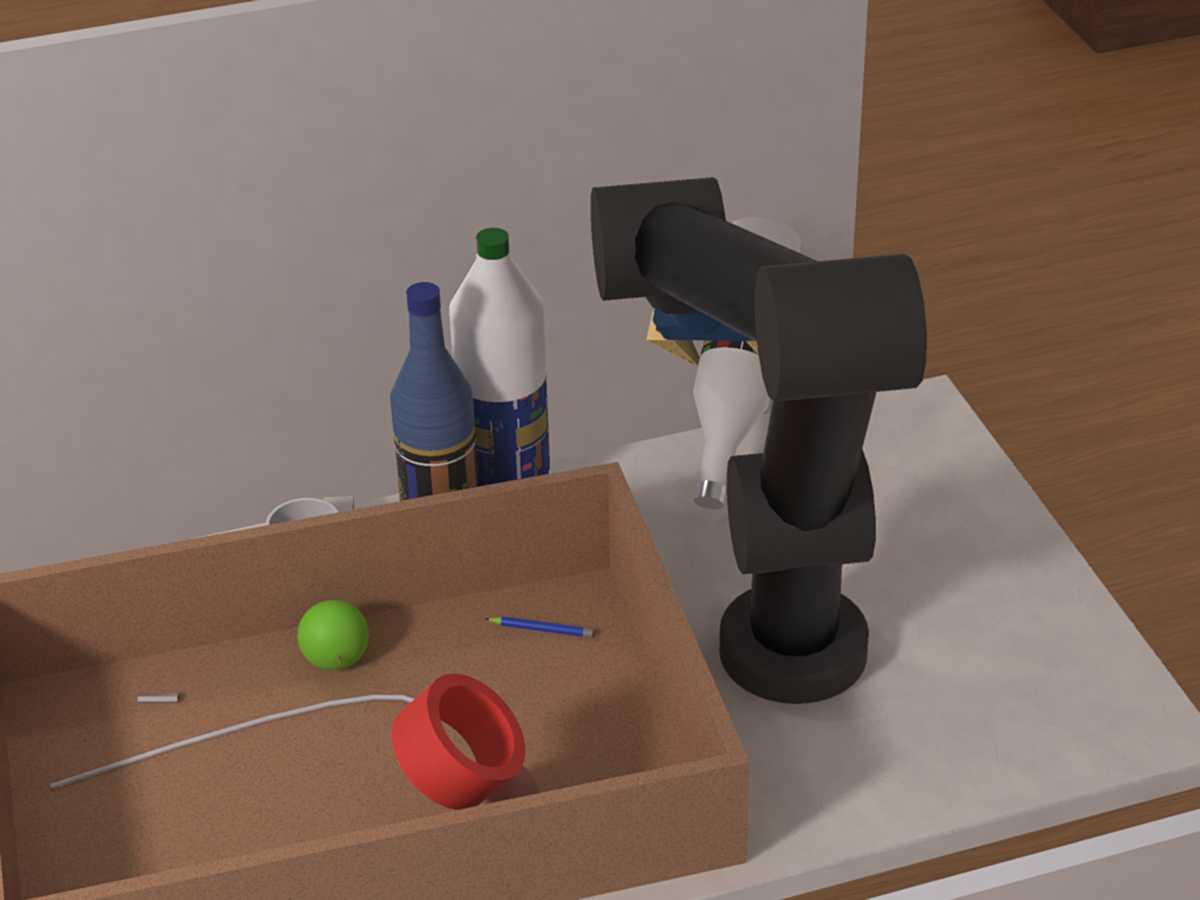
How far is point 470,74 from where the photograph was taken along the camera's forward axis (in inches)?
94.02

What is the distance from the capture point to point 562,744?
2.05 m

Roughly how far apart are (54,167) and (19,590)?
471mm

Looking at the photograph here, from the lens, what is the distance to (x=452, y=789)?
1843mm

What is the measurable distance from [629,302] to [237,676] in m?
0.73

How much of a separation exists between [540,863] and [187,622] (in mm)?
455

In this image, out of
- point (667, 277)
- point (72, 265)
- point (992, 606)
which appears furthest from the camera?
point (72, 265)

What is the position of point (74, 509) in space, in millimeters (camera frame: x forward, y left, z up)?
(2557, 577, -65)

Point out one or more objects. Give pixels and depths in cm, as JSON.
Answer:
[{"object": "bottle", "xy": [503, 362], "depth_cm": 215.8}, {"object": "pen", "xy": [543, 626], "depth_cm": 215.5}]

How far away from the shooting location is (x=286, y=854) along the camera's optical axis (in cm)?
179.7

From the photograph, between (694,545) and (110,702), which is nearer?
(110,702)

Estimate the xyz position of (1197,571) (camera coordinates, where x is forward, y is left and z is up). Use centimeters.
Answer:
(331.4, -85.0, -17.3)

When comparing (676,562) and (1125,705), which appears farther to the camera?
(676,562)

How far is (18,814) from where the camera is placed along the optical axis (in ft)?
6.54

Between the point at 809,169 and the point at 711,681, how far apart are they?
2.763 ft

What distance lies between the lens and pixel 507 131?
8.015 ft

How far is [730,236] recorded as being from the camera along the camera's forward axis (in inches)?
76.11

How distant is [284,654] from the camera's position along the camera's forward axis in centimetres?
214.3
